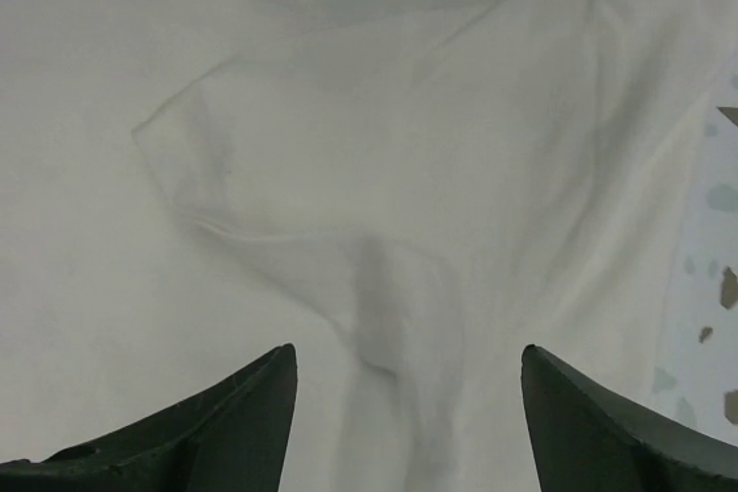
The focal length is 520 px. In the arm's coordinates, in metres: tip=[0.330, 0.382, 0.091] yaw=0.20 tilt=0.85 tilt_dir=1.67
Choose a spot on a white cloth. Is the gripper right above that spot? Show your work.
White cloth: at (449, 185)
Spot straight below the gripper: (388, 334)
Offset right in the image: about 0.026 m
Offset up in the image: about 0.064 m
Image right, in the arm's axes = (cos(yaw), sin(yaw)) = (cos(0.20), sin(0.20)) = (0.980, 0.199)
Image up, in the arm's axes = (-sin(yaw), cos(yaw)) = (-0.199, 0.980)
Move = offset right * image right + offset up * image up = 0.026 * (0.980, 0.199) + 0.064 * (-0.199, 0.980) = (0.013, 0.068) m
New position = tip + move = (0.330, 0.382) + (0.013, 0.068) = (0.343, 0.450) m
Distance to move = sqrt(0.013^2 + 0.068^2) = 0.069 m
Lined up (within 0.02 m)? 0.069 >= 0.02, so no
